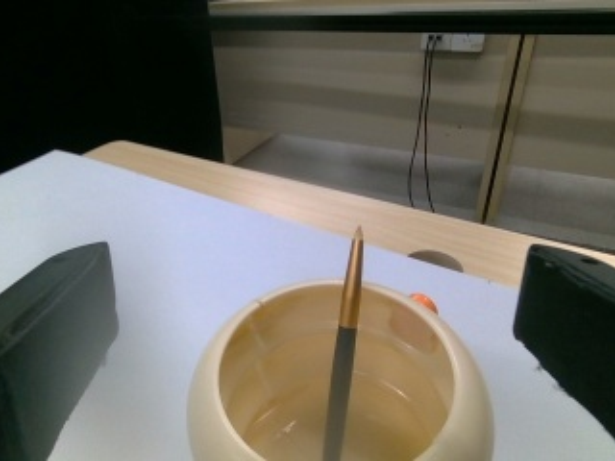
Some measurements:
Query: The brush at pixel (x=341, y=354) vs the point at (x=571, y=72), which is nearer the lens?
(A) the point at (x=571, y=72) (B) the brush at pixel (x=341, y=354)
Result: (B)
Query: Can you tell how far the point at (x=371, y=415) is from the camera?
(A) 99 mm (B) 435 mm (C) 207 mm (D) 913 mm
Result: (C)
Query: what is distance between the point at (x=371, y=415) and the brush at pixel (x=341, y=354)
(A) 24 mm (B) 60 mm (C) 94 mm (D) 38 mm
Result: (B)
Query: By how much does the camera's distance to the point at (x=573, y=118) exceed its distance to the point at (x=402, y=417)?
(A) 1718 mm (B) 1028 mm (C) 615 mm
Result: (B)
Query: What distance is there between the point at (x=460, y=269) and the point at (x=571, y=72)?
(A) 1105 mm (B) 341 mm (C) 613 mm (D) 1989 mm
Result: (A)
